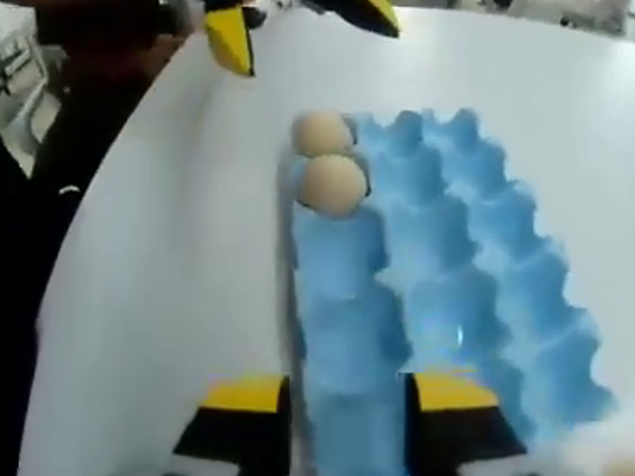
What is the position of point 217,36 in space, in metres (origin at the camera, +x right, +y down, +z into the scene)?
(-0.056, -0.106, 0.163)

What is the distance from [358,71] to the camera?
0.35m

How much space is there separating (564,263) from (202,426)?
7.21 inches

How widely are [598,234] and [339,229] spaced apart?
192 millimetres

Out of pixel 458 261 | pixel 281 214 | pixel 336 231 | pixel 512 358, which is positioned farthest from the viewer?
pixel 281 214

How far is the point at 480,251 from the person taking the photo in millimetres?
165

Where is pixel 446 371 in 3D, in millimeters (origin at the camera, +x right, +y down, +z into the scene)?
(54, 59, 139)

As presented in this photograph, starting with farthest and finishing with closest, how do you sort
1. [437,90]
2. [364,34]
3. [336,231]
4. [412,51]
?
[364,34]
[412,51]
[437,90]
[336,231]

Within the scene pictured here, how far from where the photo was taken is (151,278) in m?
0.22

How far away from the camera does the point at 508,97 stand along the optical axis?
31.1cm

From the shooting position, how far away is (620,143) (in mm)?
259

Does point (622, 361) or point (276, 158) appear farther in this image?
point (276, 158)

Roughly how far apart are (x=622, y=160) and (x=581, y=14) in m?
1.99

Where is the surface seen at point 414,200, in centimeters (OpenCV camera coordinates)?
(5.6, -2.1, 20.0)

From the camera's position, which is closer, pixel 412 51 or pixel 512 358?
pixel 512 358

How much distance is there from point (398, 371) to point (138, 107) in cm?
38.5

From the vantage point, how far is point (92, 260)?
229 mm

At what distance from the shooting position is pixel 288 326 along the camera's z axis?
190 millimetres

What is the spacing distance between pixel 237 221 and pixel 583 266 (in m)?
0.24

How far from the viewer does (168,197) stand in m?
0.26

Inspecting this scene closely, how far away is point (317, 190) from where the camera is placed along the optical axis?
0.19 meters

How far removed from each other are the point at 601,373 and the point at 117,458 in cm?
26.8

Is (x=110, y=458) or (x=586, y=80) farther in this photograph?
(x=586, y=80)
